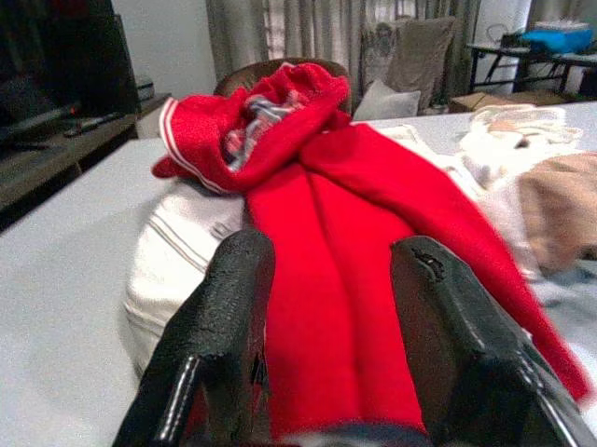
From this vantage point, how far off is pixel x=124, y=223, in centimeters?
43.7 centimeters or so.
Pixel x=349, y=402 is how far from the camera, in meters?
Roughly 0.163 meters.
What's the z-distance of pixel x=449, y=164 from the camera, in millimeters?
Somewhere near 330 millimeters.
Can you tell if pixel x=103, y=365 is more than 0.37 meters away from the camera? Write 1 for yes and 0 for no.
0
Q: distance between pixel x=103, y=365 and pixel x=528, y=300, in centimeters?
About 26.5 centimeters apart.
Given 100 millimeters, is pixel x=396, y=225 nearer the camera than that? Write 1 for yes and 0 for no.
0
